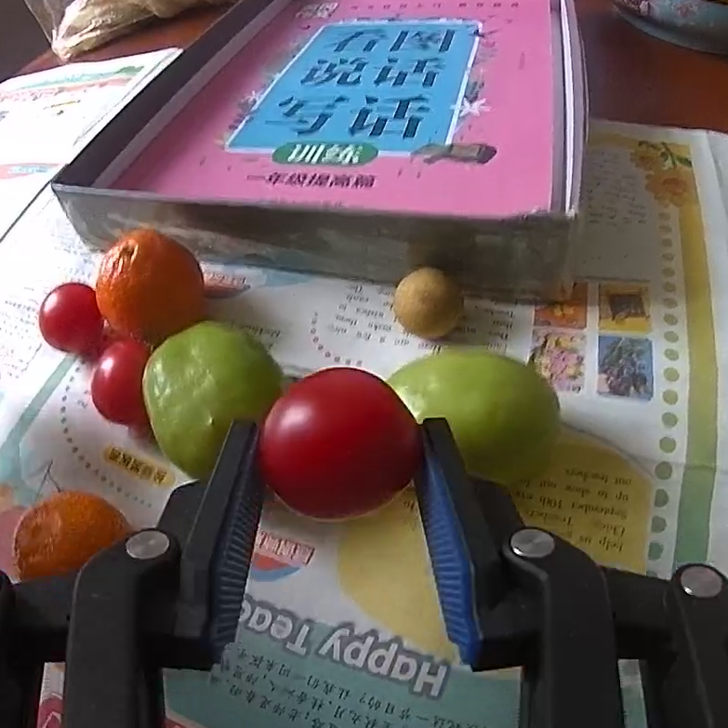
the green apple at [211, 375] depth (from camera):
15.3 cm
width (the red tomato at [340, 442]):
3.1 cm
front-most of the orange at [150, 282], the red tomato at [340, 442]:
the red tomato
